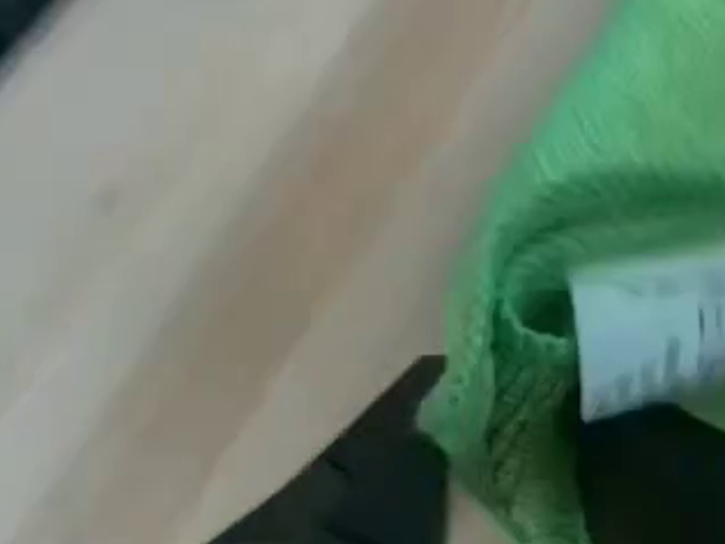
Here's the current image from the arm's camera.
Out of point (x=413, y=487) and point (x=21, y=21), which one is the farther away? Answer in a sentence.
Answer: In terms of distance to the camera, between point (x=413, y=487) and point (x=21, y=21) the larger belongs to point (x=21, y=21).
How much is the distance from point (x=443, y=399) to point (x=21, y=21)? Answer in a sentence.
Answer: The segment joining point (x=443, y=399) and point (x=21, y=21) has a length of 144 mm.
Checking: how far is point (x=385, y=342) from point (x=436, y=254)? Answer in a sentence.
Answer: Measured in 3D, the distance from point (x=385, y=342) to point (x=436, y=254) is 20 mm.
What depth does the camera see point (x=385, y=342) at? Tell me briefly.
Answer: Point (x=385, y=342) appears at a camera distance of 143 mm.
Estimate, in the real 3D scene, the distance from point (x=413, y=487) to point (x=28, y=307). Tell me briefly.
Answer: Point (x=413, y=487) and point (x=28, y=307) are 116 mm apart.
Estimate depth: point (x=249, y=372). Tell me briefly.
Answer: The camera is separated from point (x=249, y=372) by 147 mm.
